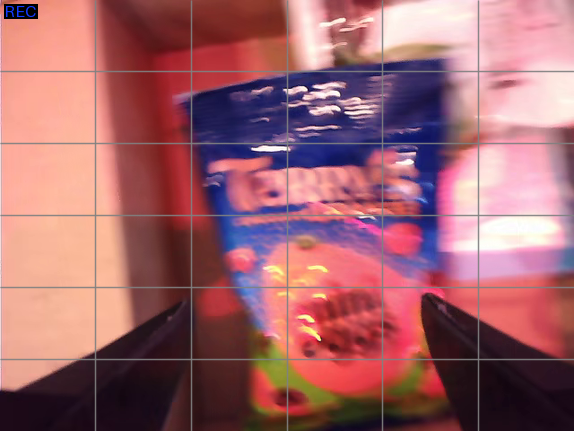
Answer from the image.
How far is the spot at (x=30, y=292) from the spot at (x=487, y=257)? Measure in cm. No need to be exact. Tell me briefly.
Around 20 cm, point to point.
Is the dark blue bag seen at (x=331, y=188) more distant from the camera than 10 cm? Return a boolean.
true
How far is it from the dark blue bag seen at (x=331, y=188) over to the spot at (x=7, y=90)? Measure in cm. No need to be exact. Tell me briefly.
My estimate is 13 cm.
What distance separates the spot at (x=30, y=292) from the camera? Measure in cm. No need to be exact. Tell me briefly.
15 cm or so.
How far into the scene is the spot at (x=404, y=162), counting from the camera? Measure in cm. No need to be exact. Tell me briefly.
Approximately 17 cm.
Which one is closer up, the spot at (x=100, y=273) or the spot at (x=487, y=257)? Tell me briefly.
The spot at (x=100, y=273) sits closer.
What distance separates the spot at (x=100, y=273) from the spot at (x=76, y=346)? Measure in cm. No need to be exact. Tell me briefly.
3 cm
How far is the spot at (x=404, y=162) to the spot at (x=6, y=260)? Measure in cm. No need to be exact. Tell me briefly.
About 16 cm.
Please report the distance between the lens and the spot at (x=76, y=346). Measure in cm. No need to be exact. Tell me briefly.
15 cm, roughly.
